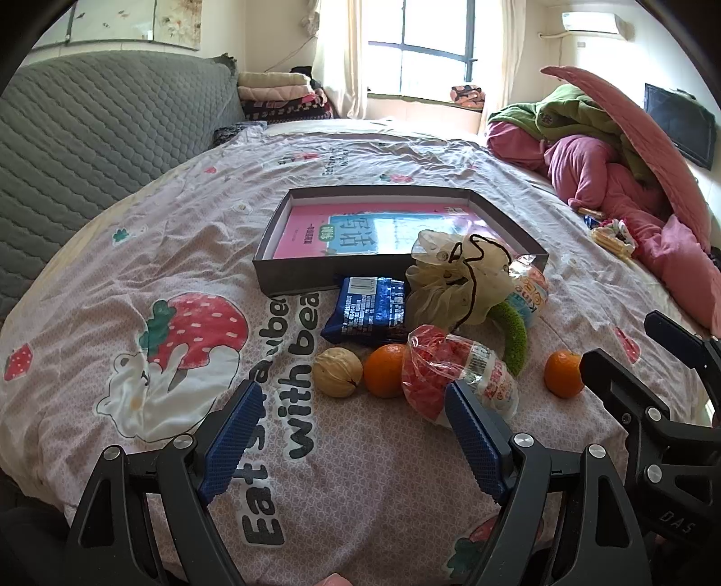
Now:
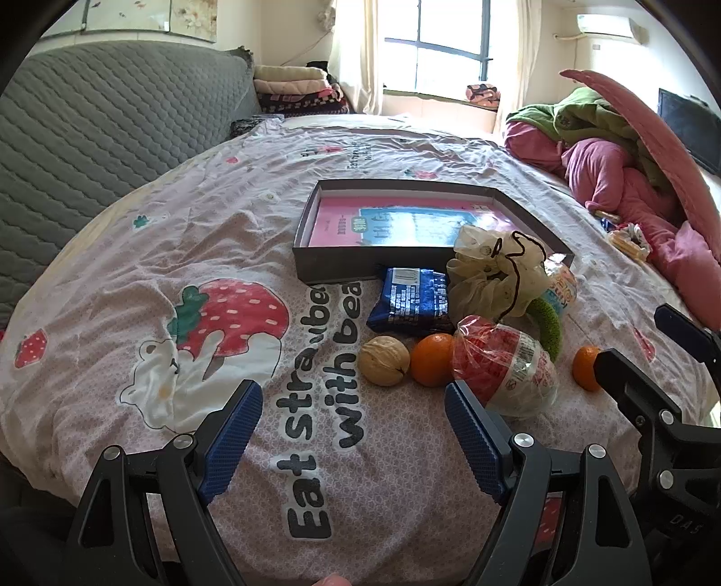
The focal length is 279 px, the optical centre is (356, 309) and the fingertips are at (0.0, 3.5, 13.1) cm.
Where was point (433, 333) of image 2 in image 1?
[387, 343]
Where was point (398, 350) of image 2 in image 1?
[348, 362]
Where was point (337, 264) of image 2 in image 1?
[301, 275]
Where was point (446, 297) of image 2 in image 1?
[403, 306]
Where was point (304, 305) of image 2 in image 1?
[263, 317]
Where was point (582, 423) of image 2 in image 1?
[552, 434]
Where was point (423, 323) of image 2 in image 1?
[377, 334]
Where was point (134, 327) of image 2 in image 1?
[110, 341]
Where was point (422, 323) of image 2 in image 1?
[376, 334]
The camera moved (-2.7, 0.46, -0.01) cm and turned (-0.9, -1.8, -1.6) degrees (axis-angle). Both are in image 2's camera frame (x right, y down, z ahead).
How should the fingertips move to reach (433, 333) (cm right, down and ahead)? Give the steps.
Same point in image 1: (387, 343)
Lens distortion: small
With the camera's turn undone = (387, 343) rotated by (0.9, 1.8, 1.6) degrees = (395, 340)
Shift in x = 395 - 433 = -38 px
Pixels from centre = 395 - 356 = 39 px
Depth = (focal length * move right - pixels from centre * move ahead) / shift = (279 * (-2.7) - 39 * (-0.01)) / (-38) = (-753.3 - (-0.39)) / (-38) = -752.91 / (-38) = 19.8 cm
Right of the camera = (x - centre x) * depth / focal length = (433 - 356) * 19.8 / 279 = 5.5 cm
Down from the camera = (y - centre y) * depth / focal length = (333 - 309) * 19.8 / 279 = 1.7 cm
From the fingertips = (right, down, depth) - fingertips = (5.5, 1.7, 19.8) - (0.0, 3.5, 13.1) = (5.5, -1.8, 6.7) cm
Between the fingers? no
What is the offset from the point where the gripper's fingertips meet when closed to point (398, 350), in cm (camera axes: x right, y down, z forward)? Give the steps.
Same point in image 1: (348, 362)
Lens distortion: small
With the camera's turn undone = (348, 362) rotated by (0.9, 1.8, 1.6) degrees = (355, 357)
Shift in x = 355 - 398 = -43 px
Pixels from centre = 355 - 356 = -1 px
Depth = (focal length * move right - pixels from centre * move ahead) / shift = (279 * (-2.7) - (-1) * (-0.01)) / (-43) = (-753.3 - 0.01) / (-43) = -753.31 / (-43) = 17.5 cm
Right of the camera = (x - centre x) * depth / focal length = (398 - 356) * 17.5 / 279 = 2.6 cm
Down from the camera = (y - centre y) * depth / focal length = (350 - 309) * 17.5 / 279 = 2.6 cm
From the fingertips = (right, down, depth) - fingertips = (2.6, 2.6, 17.5) - (0.0, 3.5, 13.1) = (2.6, -0.9, 4.4) cm
Between the fingers? no
